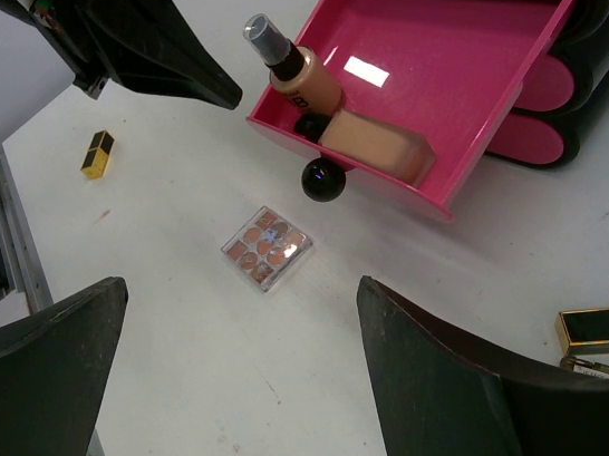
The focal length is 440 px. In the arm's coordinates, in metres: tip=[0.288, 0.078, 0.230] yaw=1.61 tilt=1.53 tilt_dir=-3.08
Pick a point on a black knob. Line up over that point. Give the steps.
Black knob: at (322, 176)
Going straight down, the gripper lands at: (367, 429)
Offset right in the picture ≈ 0.013 m, ignoring height (the point only appears left of the landing spot because of the viewpoint)
Offset up in the picture ≈ 0.132 m
Picture right, in the arm's axes = (cos(yaw), sin(yaw)) = (cos(1.61), sin(1.61)) = (-0.039, 0.999)
Picture up, in the arm's axes = (-sin(yaw), cos(yaw)) = (-0.999, -0.039)
Move = offset right × picture right + offset up × picture up = 0.013 × (-0.039, 0.999) + 0.132 × (-0.999, -0.039) = (-0.132, 0.008) m
Target = tip + move = (0.288, 0.078) + (-0.132, 0.008) = (0.156, 0.086) m
Length of the move = √((-0.132)² + 0.008²) = 0.132 m
Lined up before the move (within 0.02 m)? 0.132 ≥ 0.02, so no
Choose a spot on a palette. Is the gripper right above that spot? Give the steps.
Palette: at (268, 243)
Going straight down, the gripper lands at: (367, 429)
Offset right in the picture ≈ -0.071 m
Offset up in the picture ≈ 0.175 m
Picture right, in the arm's axes = (cos(yaw), sin(yaw)) = (cos(1.61), sin(1.61)) = (-0.039, 0.999)
Picture up, in the arm's axes = (-sin(yaw), cos(yaw)) = (-0.999, -0.039)
Move = offset right × picture right + offset up × picture up = -0.071 × (-0.039, 0.999) + 0.175 × (-0.999, -0.039) = (-0.172, -0.078) m
Target = tip + move = (0.288, 0.078) + (-0.172, -0.078) = (0.116, 0.000) m
Length of the move = √((-0.172)² + (-0.078)²) = 0.189 m
Lined up (within 0.02 m)? 0.189 ≥ 0.02, so no
